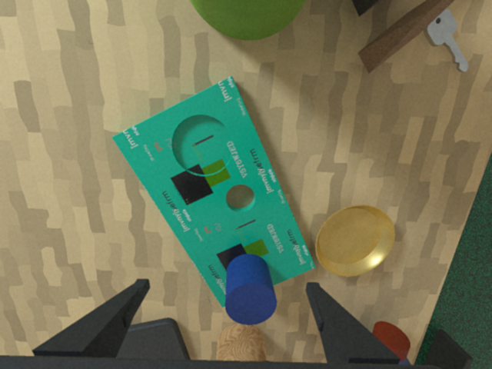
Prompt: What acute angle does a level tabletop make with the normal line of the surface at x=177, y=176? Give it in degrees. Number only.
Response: 90

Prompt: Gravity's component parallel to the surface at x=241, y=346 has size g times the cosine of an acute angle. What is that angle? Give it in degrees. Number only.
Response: 0

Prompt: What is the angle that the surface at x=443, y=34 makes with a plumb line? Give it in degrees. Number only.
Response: 90

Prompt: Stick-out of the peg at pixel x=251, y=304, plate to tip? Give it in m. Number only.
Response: 0.038

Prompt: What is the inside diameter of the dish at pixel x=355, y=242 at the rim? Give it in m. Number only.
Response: 0.075

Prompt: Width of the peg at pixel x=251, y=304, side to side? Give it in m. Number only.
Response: 0.042

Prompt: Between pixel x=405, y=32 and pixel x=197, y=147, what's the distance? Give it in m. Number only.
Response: 0.154

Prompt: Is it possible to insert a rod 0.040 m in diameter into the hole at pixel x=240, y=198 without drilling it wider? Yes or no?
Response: no

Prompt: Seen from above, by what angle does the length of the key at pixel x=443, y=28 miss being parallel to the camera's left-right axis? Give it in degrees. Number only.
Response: 45

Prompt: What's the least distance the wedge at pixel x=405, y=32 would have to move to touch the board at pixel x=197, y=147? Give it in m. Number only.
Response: 0.098

